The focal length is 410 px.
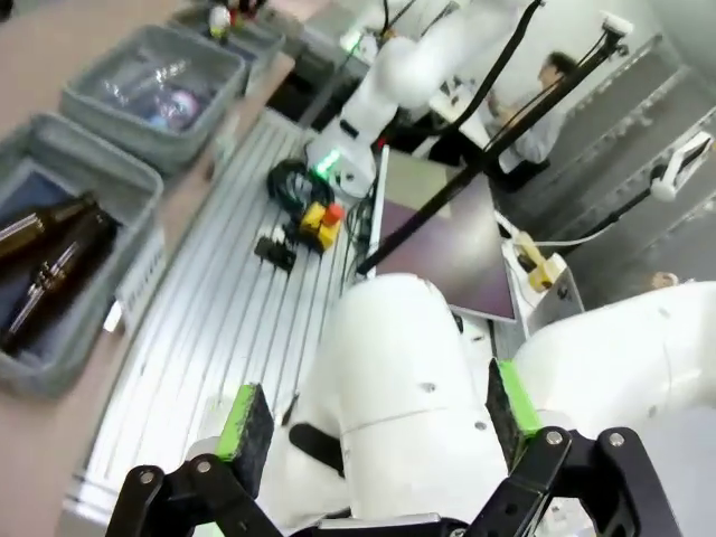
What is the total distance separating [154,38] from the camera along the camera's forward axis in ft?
1.959

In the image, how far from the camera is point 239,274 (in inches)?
27.56

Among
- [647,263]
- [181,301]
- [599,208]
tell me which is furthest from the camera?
[599,208]

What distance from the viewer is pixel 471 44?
73.4cm

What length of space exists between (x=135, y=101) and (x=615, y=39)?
72.8 cm

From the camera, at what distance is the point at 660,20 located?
2.217 meters

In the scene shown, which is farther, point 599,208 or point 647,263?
point 599,208

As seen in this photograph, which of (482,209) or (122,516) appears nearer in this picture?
(122,516)

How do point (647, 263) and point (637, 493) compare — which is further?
point (647, 263)

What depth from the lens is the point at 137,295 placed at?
383 mm

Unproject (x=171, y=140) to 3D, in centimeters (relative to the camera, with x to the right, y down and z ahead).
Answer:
(-23.7, -17.0, 45.9)

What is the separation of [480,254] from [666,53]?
343.4 cm

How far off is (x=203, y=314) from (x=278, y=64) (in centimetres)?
70.7

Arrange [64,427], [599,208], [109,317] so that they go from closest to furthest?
[64,427]
[109,317]
[599,208]

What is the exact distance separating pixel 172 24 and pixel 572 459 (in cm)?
90.3

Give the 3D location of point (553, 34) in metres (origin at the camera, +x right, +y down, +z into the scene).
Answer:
(1.556, -1.921, 2.575)

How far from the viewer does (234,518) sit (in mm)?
78

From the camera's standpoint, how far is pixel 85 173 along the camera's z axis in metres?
0.427

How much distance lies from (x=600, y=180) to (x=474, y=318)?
305.5cm

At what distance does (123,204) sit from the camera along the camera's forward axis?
1.491 feet

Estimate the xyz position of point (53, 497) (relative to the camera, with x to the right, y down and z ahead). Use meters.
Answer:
(-0.279, 0.203, 0.252)

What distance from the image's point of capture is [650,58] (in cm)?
261.5

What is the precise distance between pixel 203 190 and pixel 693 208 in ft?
10.945
